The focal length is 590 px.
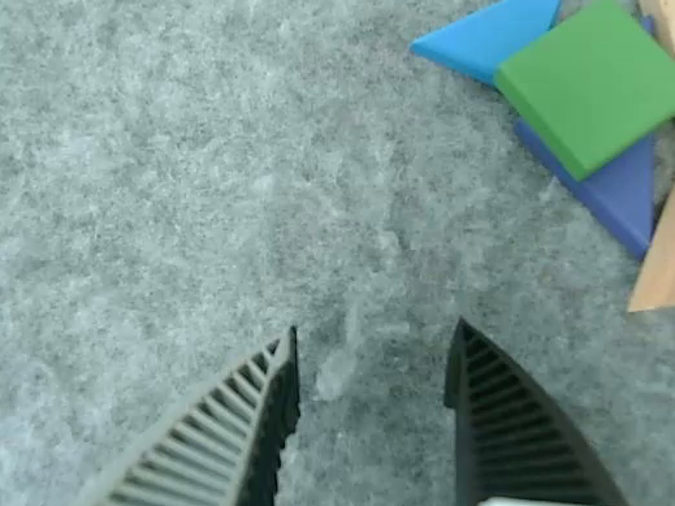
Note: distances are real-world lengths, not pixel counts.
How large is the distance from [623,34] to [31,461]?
7.08 inches

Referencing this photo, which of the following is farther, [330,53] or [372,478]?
[330,53]

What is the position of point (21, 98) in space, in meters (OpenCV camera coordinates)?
(-0.089, -0.044, 0.172)

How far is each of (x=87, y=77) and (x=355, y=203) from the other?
85mm

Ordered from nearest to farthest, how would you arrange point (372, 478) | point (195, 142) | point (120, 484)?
point (120, 484)
point (372, 478)
point (195, 142)

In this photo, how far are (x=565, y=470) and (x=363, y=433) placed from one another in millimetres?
64

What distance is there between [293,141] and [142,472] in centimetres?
9.9

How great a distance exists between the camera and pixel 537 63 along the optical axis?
5.73 inches

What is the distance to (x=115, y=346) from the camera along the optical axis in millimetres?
152

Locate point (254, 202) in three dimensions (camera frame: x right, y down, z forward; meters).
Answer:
(-0.022, -0.014, 0.159)

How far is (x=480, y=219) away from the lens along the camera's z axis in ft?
0.50

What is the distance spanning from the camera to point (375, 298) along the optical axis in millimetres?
150

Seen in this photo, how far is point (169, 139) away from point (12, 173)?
0.145 feet

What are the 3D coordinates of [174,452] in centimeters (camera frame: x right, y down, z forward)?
(-2.5, 3.1, 9.3)

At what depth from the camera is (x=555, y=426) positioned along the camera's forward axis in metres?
0.09

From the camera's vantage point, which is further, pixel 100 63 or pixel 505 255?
pixel 100 63

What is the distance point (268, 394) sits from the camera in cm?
10.6

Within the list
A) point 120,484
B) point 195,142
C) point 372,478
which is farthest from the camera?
point 195,142

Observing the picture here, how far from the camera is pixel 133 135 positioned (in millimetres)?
167

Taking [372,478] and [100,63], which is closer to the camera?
[372,478]

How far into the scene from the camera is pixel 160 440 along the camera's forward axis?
0.309 ft

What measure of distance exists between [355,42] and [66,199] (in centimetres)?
9.1

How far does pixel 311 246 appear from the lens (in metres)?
0.15
